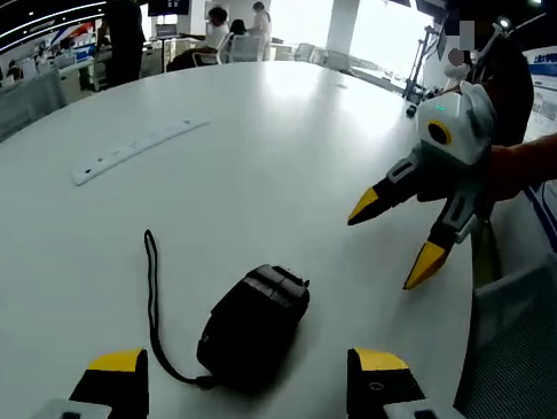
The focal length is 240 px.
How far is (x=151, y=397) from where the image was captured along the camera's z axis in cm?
12.8

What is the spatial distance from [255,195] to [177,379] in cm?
23.1

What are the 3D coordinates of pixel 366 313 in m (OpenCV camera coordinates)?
(0.088, 0.100, 0.213)

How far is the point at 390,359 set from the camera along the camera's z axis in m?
0.081

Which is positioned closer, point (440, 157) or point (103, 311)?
point (103, 311)

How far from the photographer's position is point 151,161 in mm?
348

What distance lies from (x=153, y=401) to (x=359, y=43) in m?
5.126

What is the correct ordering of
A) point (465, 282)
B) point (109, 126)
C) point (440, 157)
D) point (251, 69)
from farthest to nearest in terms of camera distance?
point (251, 69), point (109, 126), point (465, 282), point (440, 157)

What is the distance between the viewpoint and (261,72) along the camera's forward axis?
0.889 m

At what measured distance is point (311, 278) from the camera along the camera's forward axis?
9.28 inches

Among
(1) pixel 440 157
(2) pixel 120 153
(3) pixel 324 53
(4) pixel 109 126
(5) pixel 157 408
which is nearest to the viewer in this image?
(5) pixel 157 408

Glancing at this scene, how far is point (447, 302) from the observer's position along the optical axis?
0.754ft

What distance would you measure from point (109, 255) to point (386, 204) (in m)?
0.318

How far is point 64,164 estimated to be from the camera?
32.5cm

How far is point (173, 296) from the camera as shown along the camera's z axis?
0.651 ft

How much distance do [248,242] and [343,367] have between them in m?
0.159

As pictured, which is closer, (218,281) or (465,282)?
(218,281)

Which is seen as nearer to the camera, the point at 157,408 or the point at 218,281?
the point at 157,408

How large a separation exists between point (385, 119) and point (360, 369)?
0.738 meters

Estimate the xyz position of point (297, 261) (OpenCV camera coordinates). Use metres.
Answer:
(0.020, 0.053, 0.248)

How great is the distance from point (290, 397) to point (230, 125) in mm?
456

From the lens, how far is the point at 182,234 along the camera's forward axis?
9.93 inches

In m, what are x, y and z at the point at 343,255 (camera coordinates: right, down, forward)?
(0.073, 0.050, 0.262)
